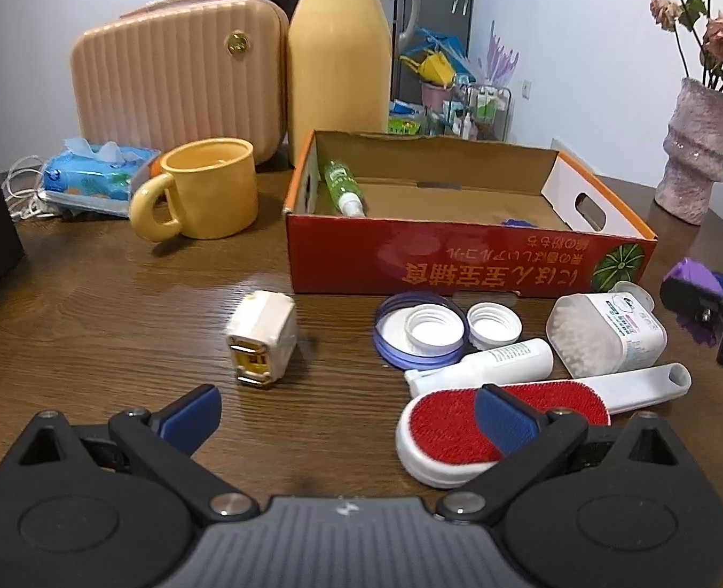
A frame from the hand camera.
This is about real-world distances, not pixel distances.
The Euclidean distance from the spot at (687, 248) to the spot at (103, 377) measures 70.0 centimetres.
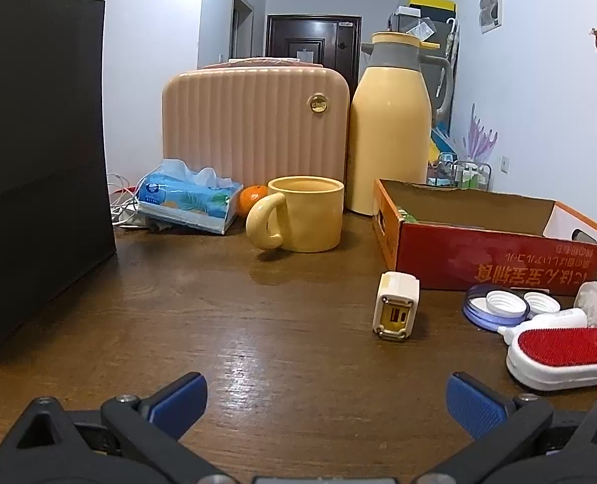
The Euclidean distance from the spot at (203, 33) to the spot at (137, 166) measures 116.9 centimetres.
